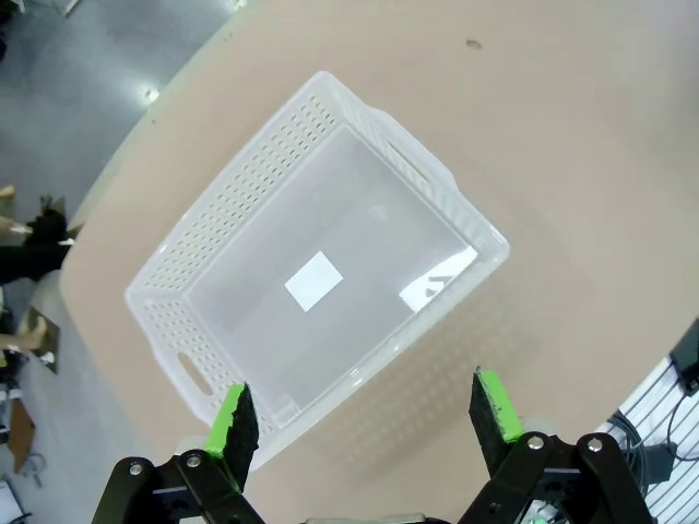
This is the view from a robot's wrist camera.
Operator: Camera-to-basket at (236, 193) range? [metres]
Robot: 0.376 m
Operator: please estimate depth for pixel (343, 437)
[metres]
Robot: 0.383 m
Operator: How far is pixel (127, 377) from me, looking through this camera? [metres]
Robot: 0.451 m
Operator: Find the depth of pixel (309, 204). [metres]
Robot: 0.399 m
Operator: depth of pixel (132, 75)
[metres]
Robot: 1.571 m
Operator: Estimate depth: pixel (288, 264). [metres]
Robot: 0.402 m
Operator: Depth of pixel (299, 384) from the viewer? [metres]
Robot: 0.396 m
